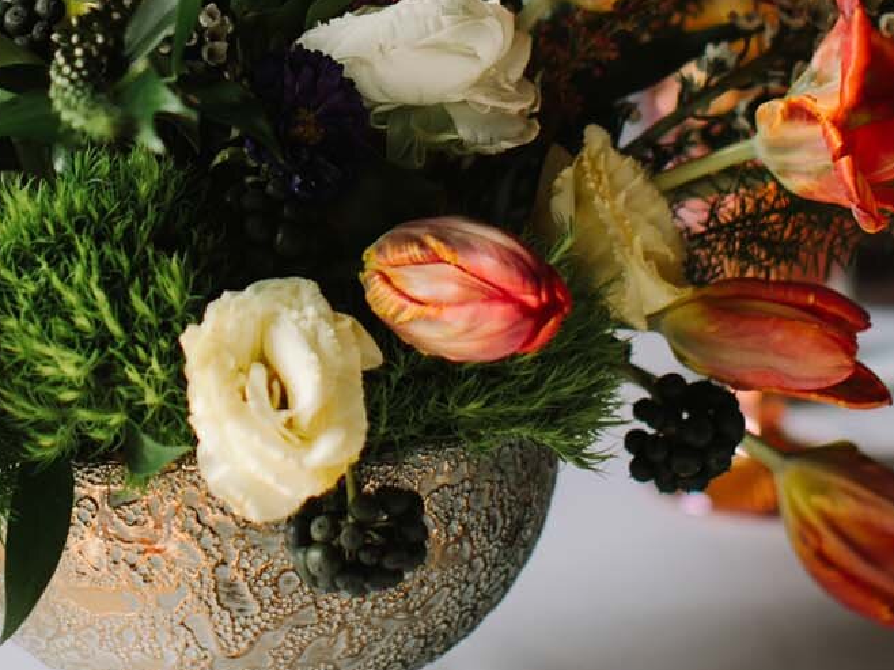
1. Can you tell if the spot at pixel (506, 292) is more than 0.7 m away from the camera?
Yes
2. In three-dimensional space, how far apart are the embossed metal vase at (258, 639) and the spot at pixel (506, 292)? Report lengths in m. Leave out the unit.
0.17
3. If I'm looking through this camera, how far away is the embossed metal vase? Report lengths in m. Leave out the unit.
1.39
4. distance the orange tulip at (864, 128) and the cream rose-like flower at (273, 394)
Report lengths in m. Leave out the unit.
0.18
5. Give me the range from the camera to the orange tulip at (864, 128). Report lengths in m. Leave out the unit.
1.33
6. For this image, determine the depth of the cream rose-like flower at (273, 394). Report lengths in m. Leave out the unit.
1.29
